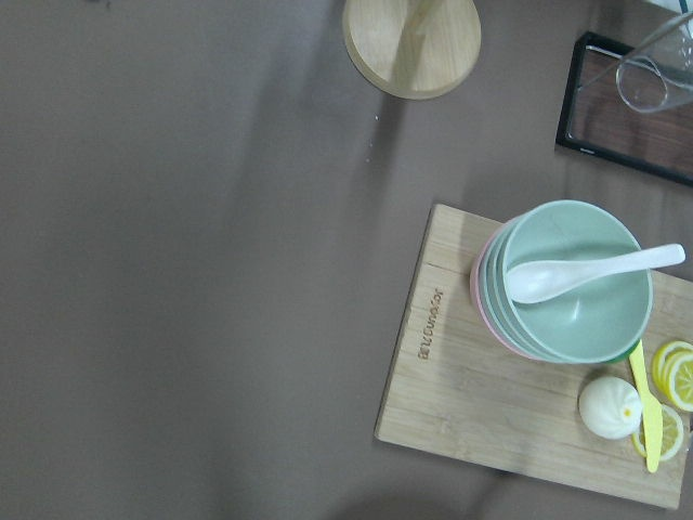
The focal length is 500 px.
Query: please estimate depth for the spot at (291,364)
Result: 47.7 cm
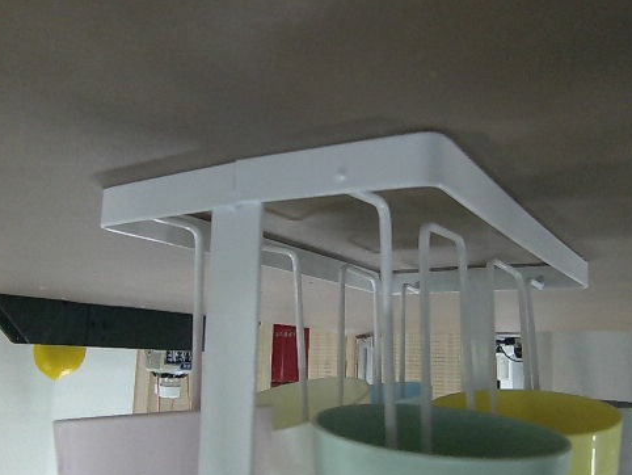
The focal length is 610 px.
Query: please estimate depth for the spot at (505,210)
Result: 19.7 cm
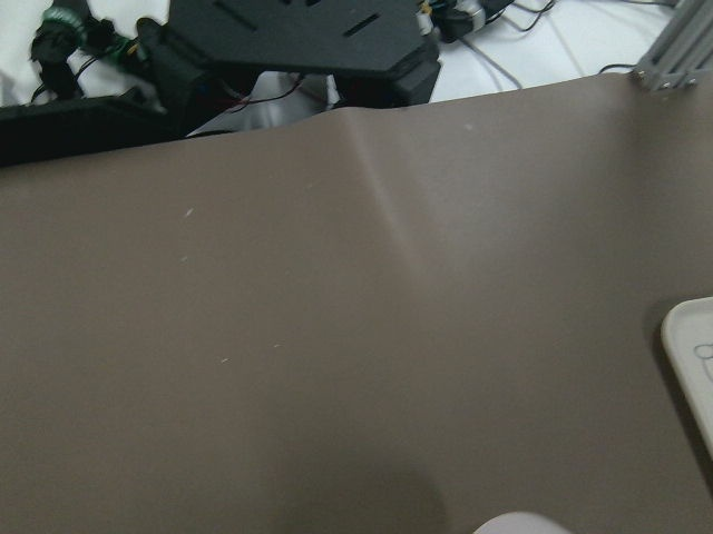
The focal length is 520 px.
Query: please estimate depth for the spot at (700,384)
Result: 41.0 cm
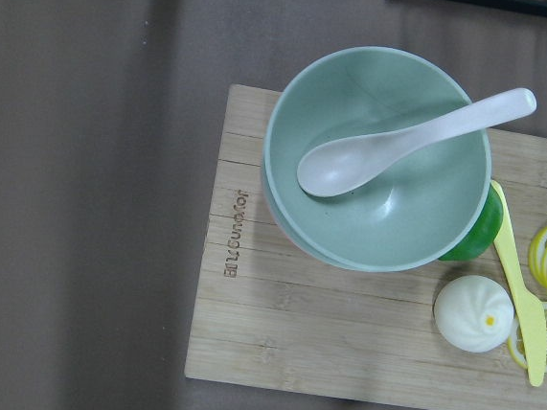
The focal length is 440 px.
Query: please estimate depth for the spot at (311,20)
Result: 38.0 cm
